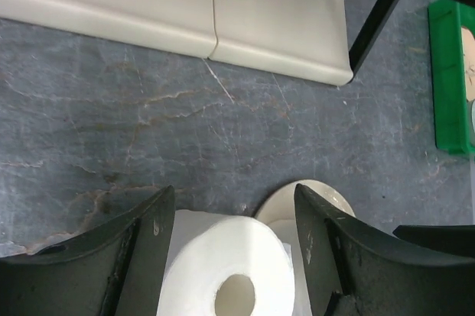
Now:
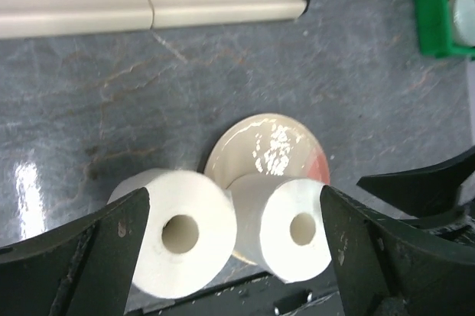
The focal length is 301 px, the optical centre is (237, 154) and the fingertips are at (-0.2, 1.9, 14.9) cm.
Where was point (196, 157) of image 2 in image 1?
[225, 209]
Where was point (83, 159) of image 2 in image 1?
[99, 186]
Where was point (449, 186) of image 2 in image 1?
out of view
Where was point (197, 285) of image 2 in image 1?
out of view
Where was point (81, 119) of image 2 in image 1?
[109, 137]
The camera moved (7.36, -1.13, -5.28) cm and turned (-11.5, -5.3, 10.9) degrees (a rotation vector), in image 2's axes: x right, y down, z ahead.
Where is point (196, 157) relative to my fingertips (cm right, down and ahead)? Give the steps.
Same point in image 1: (225, 209)
Lens distortion: small
Without the rotation = (225, 209) rotated by (11.5, 5.3, -10.9) degrees = (258, 147)
Shift in x = 258 - 196 = 62 px
Pixels from centre = 258 - 237 = 21 px
Depth = (focal length * move right - pixels from centre * move ahead) / shift = (301 * 7.36 - 21 * (-5.28)) / 62 = (2215.36 - (-110.88)) / 62 = 2326.24 / 62 = 37.5 cm
Right of the camera = (x - centre x) * depth / focal length = (196 - 237) * 37.5 / 301 = -5.1 cm
Down from the camera = (y - centre y) * depth / focal length = (157 - 154) * 37.5 / 301 = 0.4 cm
Offset = (right, down, depth) - fingertips = (-5.1, 0.4, 37.5) - (-0.2, 1.9, 14.9) = (-4.9, -1.5, 22.6) cm
Between the fingers? no
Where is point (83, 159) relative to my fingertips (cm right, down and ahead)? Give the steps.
Same point in image 1: (99, 186)
Lens distortion: small
Without the rotation = (99, 186) rotated by (11.5, 5.3, -10.9) degrees = (135, 148)
Shift in x = 135 - 83 = 52 px
Pixels from centre = 135 - 237 = -102 px
Depth = (focal length * move right - pixels from centre * move ahead) / shift = (301 * 7.36 - (-102) * (-5.28)) / 52 = (2215.36 - 538.56) / 52 = 1676.8 / 52 = 32.2 cm
Right of the camera ≈ -16.6 cm
Down from the camera ≈ 0.6 cm
Offset = (right, down, depth) - fingertips = (-16.6, 0.6, 32.2) - (-0.2, 1.9, 14.9) = (-16.4, -1.3, 17.3) cm
Between the fingers? no
